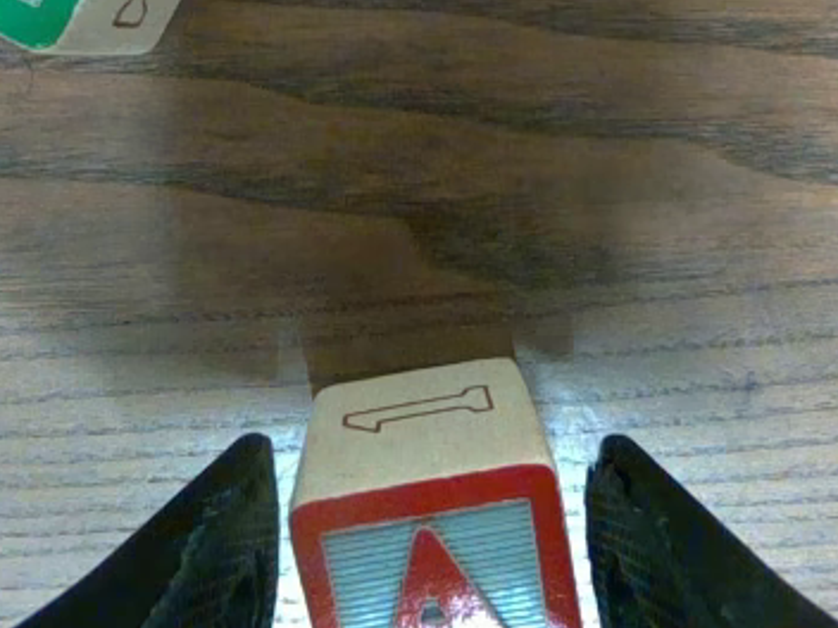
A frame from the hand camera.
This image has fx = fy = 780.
How far into the scene is the block at (429, 538), counting from the camera?
(A) 3.2 inches (B) 2.3 inches (C) 4.5 inches
Answer: (A)
